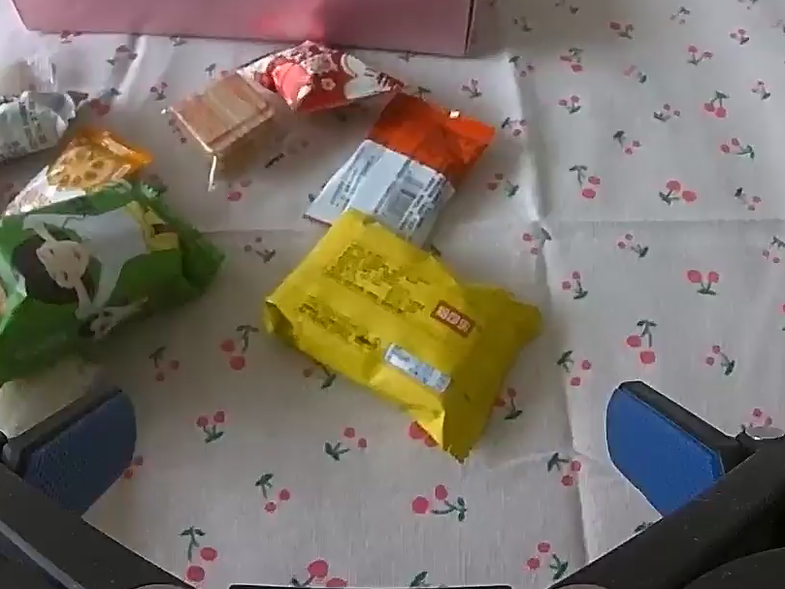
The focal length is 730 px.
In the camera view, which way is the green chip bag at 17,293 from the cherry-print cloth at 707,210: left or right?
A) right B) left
B
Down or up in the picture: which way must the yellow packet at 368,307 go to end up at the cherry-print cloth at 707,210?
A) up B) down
A
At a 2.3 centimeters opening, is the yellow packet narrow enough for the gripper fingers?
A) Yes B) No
B
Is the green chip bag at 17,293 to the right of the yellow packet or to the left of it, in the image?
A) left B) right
A
